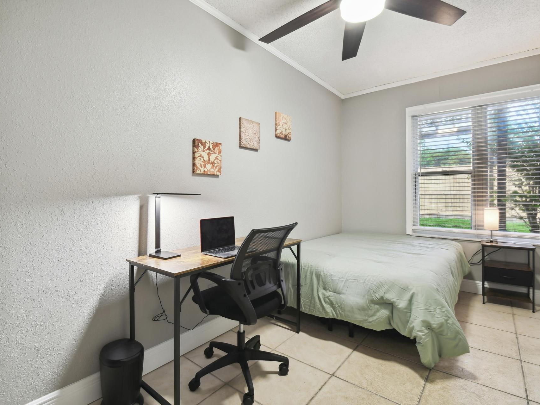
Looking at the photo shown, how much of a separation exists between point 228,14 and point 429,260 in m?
2.69

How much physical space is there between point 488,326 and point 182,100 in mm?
3213

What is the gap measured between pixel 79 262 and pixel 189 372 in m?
0.99

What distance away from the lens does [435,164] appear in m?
3.68

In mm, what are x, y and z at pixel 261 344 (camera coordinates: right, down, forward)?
(-66, 1106, 2151)

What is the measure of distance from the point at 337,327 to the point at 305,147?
6.79 feet

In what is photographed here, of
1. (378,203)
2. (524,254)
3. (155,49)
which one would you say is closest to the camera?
(155,49)

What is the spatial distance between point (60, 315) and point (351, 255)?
7.11 ft

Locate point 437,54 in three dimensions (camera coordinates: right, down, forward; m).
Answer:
(1.84, -1.63, 3.09)

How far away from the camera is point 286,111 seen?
313cm

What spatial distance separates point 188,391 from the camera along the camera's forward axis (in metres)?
1.64

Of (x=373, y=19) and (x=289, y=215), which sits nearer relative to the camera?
(x=373, y=19)

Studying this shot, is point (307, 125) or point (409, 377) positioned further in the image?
point (307, 125)

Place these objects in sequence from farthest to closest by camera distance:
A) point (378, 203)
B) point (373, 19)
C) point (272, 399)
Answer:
point (378, 203) → point (373, 19) → point (272, 399)

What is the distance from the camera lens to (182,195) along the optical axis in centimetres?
208

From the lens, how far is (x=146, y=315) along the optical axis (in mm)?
1844

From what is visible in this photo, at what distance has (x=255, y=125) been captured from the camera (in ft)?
8.77

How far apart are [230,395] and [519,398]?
5.32ft

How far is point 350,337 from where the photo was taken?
7.37 feet

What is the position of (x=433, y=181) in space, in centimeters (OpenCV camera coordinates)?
(216, -28, 370)

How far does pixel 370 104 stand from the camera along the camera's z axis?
4093mm

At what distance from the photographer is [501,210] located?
10.8 ft

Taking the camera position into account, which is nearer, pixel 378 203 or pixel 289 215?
pixel 289 215
